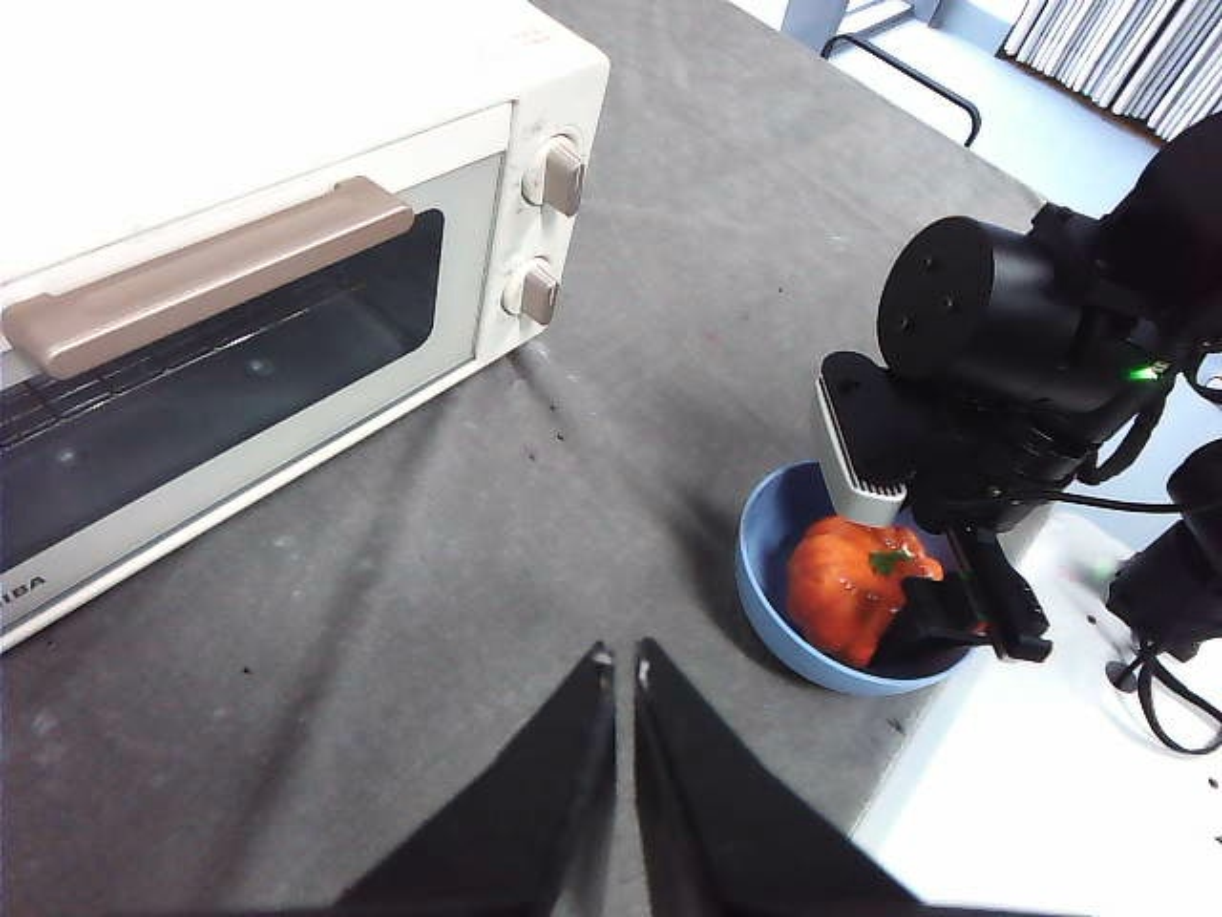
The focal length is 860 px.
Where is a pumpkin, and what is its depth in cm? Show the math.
Location: (858, 583)
Opposite edges: (802, 537), (894, 614)
Size in the image = sqrt((894 - 802)^2 + (614 - 537)^2) = 120 px
Real size ≈ 6.1 cm
Depth = focal length * real size / size in the image = 860 * 6.1 / 120 = 43.7 cm
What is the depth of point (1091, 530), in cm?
59.4
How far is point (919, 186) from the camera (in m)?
0.84
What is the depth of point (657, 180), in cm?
73.5
